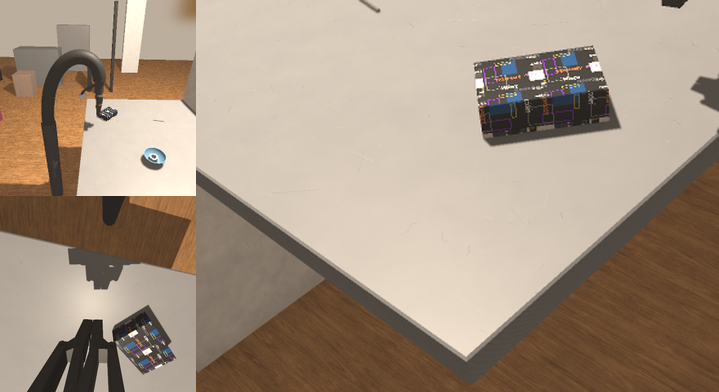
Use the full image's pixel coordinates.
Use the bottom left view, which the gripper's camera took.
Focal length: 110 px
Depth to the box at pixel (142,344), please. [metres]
I'd estimate 0.198 m.
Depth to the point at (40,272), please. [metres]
I'd estimate 0.199 m.
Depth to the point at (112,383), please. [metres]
I'd estimate 0.066 m.
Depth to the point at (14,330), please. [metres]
I'd estimate 0.242 m.
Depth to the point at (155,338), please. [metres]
I'd estimate 0.192 m.
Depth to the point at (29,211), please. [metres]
I'd estimate 0.747 m.
